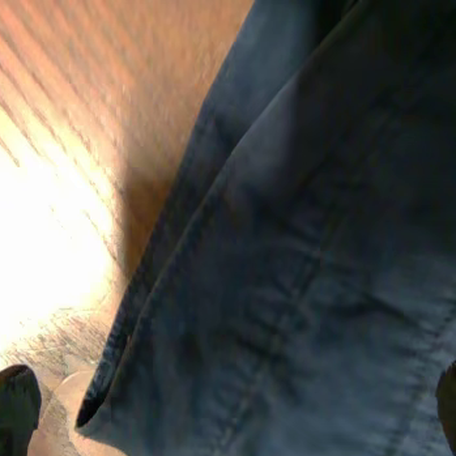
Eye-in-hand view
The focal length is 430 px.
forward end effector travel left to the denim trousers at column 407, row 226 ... 7.4 cm.
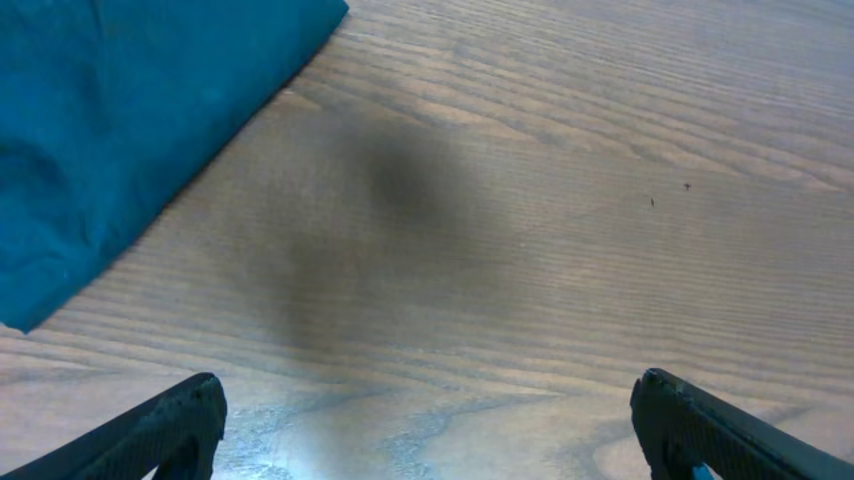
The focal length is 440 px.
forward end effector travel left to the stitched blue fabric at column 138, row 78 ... 18.9 cm.
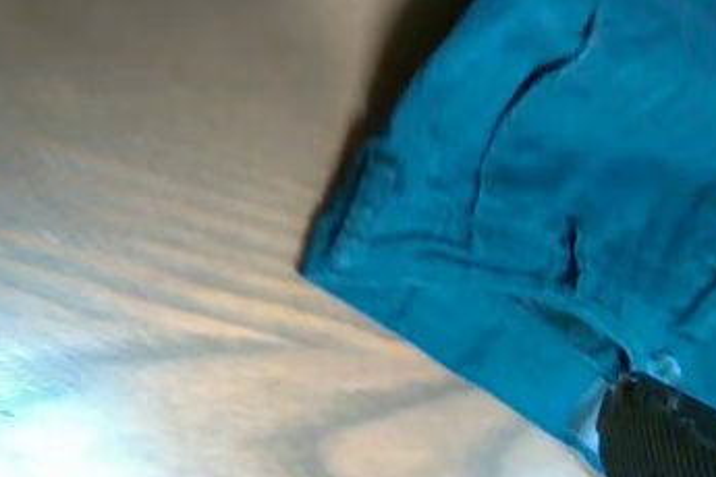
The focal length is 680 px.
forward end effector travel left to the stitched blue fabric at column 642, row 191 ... 22.0 cm.
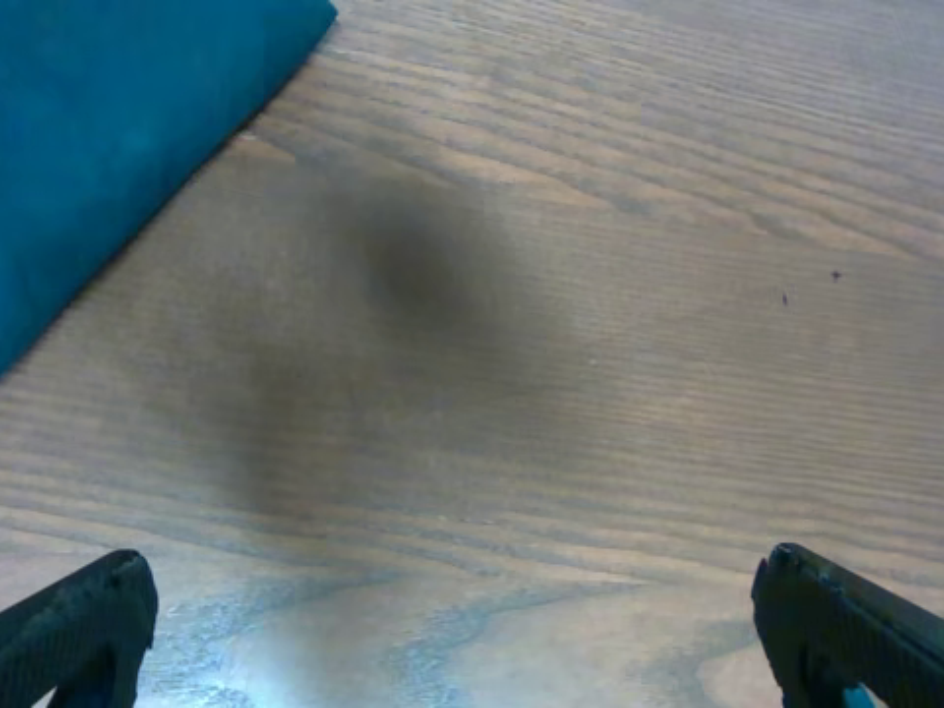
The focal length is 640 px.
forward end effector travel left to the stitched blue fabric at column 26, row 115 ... 18.9 cm.
